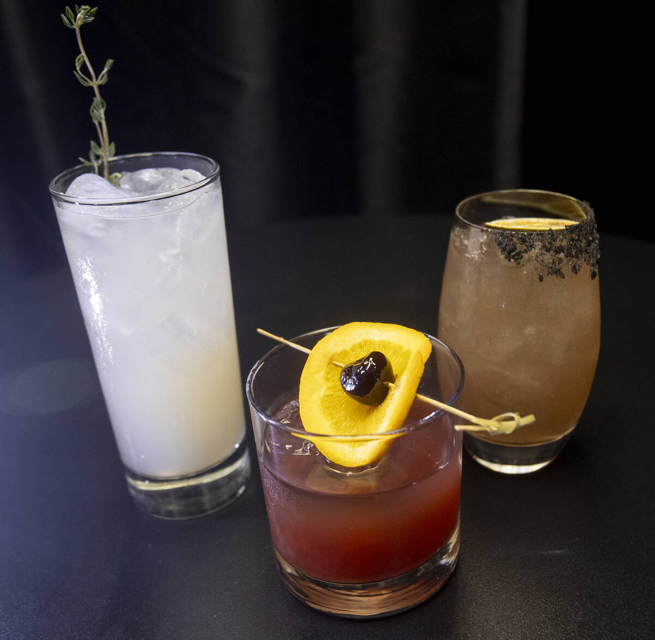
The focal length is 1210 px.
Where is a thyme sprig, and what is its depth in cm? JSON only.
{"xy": [97, 100], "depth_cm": 49.9}
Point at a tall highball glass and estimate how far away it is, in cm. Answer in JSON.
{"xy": [162, 328], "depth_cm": 50.5}
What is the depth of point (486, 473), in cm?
53.6
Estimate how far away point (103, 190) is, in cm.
48.9
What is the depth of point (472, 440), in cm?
54.1
